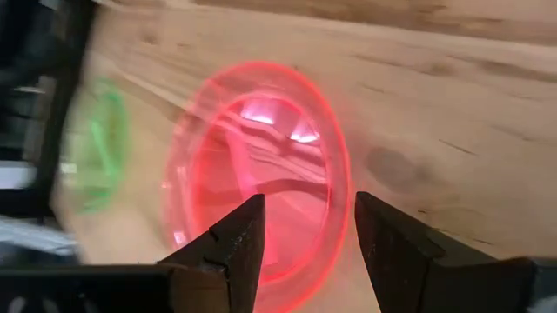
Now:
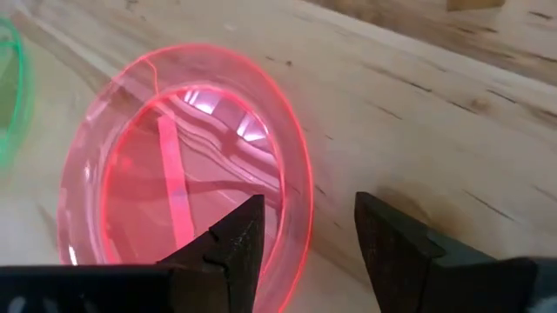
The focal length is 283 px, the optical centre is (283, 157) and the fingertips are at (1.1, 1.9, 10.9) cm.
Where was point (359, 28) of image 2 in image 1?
[343, 27]
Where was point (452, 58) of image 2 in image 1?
[415, 36]
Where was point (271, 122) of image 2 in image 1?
[313, 116]
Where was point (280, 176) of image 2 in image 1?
[326, 169]
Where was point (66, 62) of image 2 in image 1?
[150, 103]
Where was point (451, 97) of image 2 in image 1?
[420, 68]
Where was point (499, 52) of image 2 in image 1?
[451, 23]
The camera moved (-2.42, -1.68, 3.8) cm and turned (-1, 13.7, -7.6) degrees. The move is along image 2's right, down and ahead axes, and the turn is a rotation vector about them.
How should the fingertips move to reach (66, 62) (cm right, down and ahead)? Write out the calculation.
Same point in image 1: (150, 103)
Lens distortion: small
Corrected for the turn = (150, 103) rotated by (1, -13.7, 7.6) degrees = (65, 64)
Parallax in y = 64 - 62 = 2 px, too small to triangulate
Depth ≈ 21.3 cm
Right of the camera ≈ -16.6 cm
Down from the camera ≈ -7.3 cm
Offset = (right, down, depth) - fingertips = (-16.6, -7.3, 21.3) - (1.1, 1.9, 10.9) = (-17.7, -9.2, 10.4) cm
Between the fingers? no
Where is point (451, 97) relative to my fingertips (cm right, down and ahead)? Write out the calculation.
Same point in image 1: (420, 68)
Lens distortion: small
Corrected for the turn = (420, 68) rotated by (1, -13.7, 7.6) degrees = (354, 83)
Parallax in x = 354 - 451 = -97 px
Pixels from centre = 354 - 283 = 71 px
Depth = (focal length × move right - pixels from centre × move ahead) / parallax = (283 × (-2.42) - 71 × 3.8) / (-97) = (-684.86 - 269.8) / (-97) = -954.66 / (-97) = 9.8 cm
Right of the camera = (x - centre x) × depth / focal length = (451 - 283) × 9.8 / 283 = 5.8 cm
Down from the camera = (y - centre y) × depth / focal length = (97 - 157) × 9.8 / 283 = -2.1 cm
Offset = (right, down, depth) - fingertips = (5.8, -2.1, 9.8) - (1.1, 1.9, 10.9) = (4.7, -4.0, -1.1) cm
Between the fingers? no
